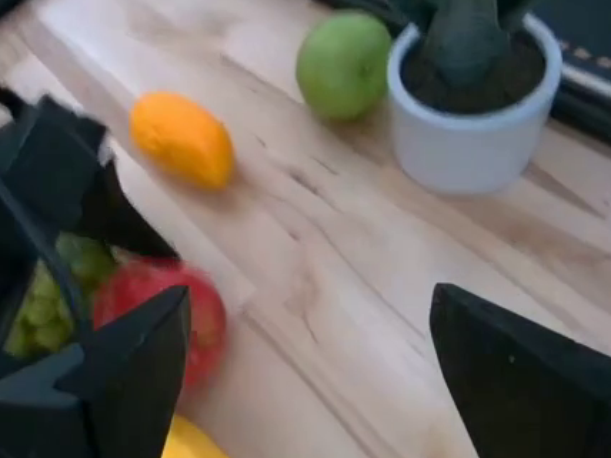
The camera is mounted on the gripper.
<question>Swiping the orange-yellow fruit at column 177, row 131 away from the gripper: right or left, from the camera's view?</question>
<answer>left</answer>
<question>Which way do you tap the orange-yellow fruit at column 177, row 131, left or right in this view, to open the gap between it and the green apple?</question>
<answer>left</answer>
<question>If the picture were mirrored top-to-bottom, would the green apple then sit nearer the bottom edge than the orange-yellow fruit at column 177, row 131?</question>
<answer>yes</answer>
